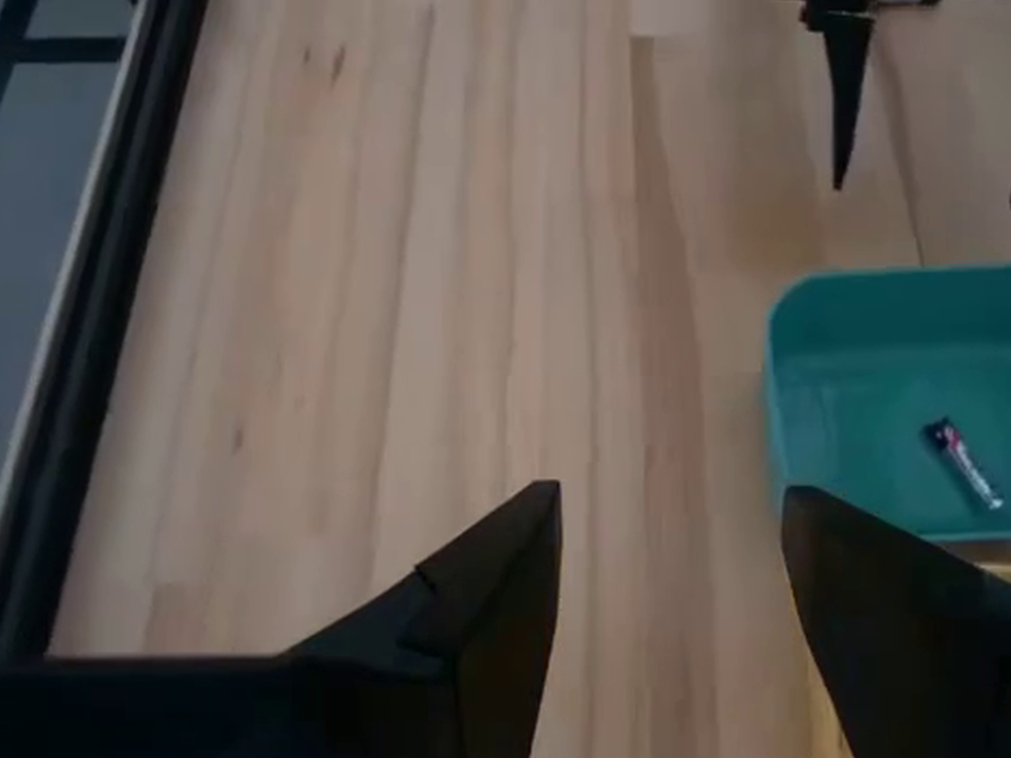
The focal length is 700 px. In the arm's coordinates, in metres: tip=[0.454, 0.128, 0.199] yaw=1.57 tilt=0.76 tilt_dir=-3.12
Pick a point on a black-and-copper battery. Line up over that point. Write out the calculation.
Black-and-copper battery: pixel (942, 437)
Where the gripper would land: (646, 627)
Error right in the picture: about 0.131 m
Error up in the picture: about 0.076 m
Picture right, in the arm's axes = (cos(yaw), sin(yaw)) = (cos(1.57), sin(1.57)) = (0.001, 1.000)
Picture up, in the arm's axes = (-sin(yaw), cos(yaw)) = (-1.000, 0.001)
Move = error right * picture right + error up * picture up = 0.131 * (0.001, 1.000) + 0.076 * (-1.000, 0.001) = (-0.076, 0.131) m
Target = tip + move = (0.454, 0.128) + (-0.076, 0.131) = (0.378, 0.259) m
Distance to move = sqrt((-0.076)^2 + 0.131^2) = 0.151 m
Lined up already (within 0.02 m)? 0.151 >= 0.02, so no
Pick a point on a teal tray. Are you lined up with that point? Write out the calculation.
Teal tray: pixel (906, 348)
Where the gripper would land: (646, 627)
Error right in the picture: about 0.122 m
Error up in the picture: about 0.120 m
Picture right, in the arm's axes = (cos(yaw), sin(yaw)) = (cos(1.57), sin(1.57)) = (0.001, 1.000)
Picture up, in the arm's axes = (-sin(yaw), cos(yaw)) = (-1.000, 0.001)
Move = error right * picture right + error up * picture up = 0.122 * (0.001, 1.000) + 0.120 * (-1.000, 0.001) = (-0.120, 0.122) m
Target = tip + move = (0.454, 0.128) + (-0.120, 0.122) = (0.334, 0.250) m
Distance to move = sqrt((-0.120)^2 + 0.122^2) = 0.171 m
Lined up (within 0.02 m)? 0.171 >= 0.02, so no
